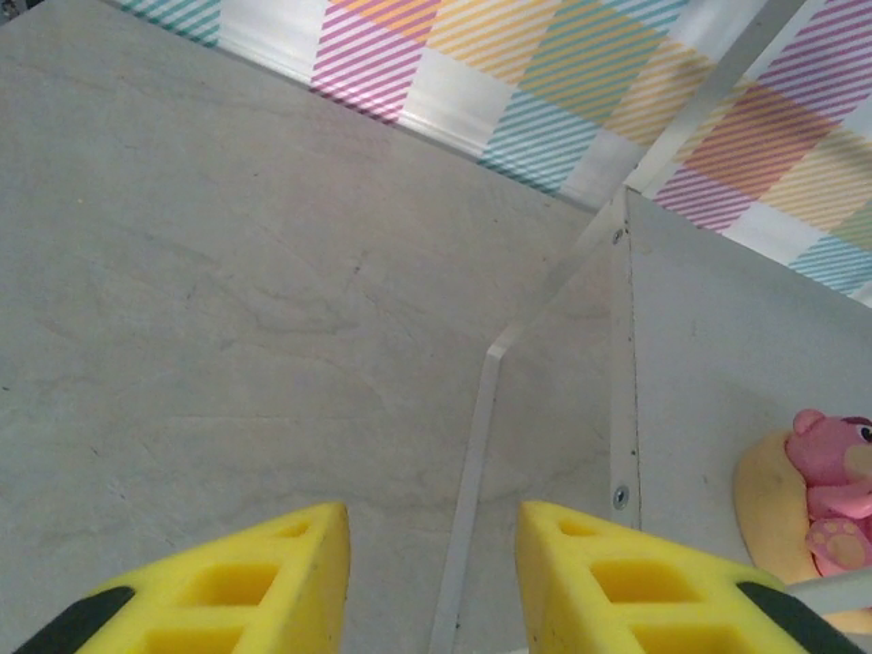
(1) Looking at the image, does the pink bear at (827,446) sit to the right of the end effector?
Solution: Yep
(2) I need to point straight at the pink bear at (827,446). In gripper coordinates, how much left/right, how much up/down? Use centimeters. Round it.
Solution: Right: 12 centimeters, down: 3 centimeters
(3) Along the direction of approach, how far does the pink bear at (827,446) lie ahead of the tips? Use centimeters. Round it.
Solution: 6 centimeters
